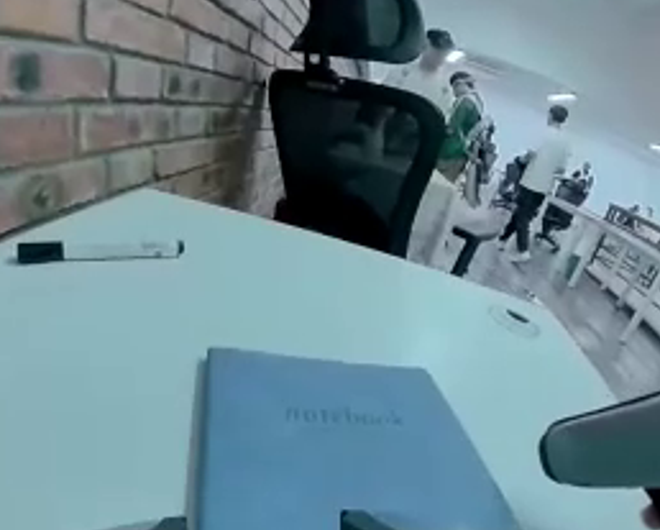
Please tell me the depth of point (x=461, y=318) as seen from the camera. [cm] Answer: 39.6 cm
Depth-wise, which is further back, point (x=280, y=349) or point (x=275, y=32)? Answer: point (x=275, y=32)
Quick check: how far is point (x=280, y=349) from point (x=275, y=32)? [cm] Answer: 97.5 cm
Could you estimate how far point (x=492, y=272) is from the camera? [cm] Answer: 352.5 cm
I'm wondering how far point (x=208, y=96) is from point (x=108, y=21). [cm] Answer: 32.4 cm
I want to know how far point (x=108, y=21) is from the camera. [cm] Answer: 35.8 cm
